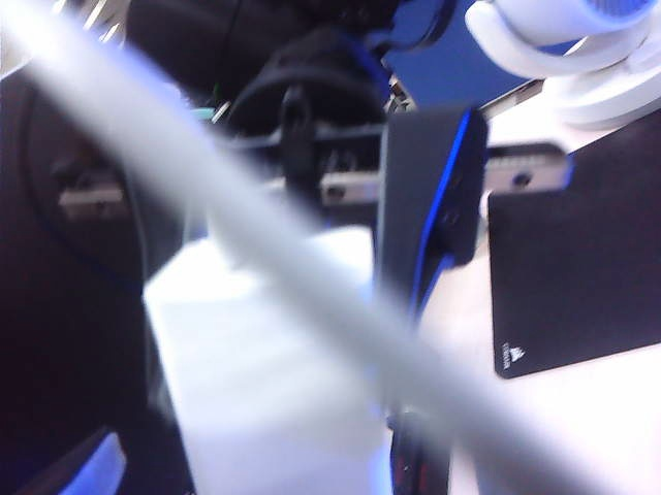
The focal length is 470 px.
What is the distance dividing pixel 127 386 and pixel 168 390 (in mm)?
302

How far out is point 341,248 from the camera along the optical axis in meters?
0.097

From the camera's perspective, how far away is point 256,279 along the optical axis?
0.089 metres

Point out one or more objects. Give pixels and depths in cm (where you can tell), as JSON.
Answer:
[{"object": "white cable", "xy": [341, 310]}, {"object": "blurred white block", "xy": [270, 361], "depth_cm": 8.8}]

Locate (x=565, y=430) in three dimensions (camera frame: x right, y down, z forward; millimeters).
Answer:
(191, 154, 399)

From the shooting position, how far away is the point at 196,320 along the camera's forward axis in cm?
8.7

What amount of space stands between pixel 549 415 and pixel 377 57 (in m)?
0.360

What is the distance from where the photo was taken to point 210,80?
0.678 feet

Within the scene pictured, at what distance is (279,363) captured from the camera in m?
0.088

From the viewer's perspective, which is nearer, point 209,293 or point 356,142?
point 209,293

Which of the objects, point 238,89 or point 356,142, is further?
point 238,89

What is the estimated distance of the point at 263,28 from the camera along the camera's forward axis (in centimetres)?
19.5

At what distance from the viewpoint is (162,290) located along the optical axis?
0.287ft

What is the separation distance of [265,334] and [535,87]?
88.9cm

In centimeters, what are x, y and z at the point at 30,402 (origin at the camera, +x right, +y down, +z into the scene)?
(-20.1, 10.1, 30.6)

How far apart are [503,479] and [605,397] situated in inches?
14.91

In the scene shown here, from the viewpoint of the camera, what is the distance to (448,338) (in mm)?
566

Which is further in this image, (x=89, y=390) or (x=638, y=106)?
(x=638, y=106)
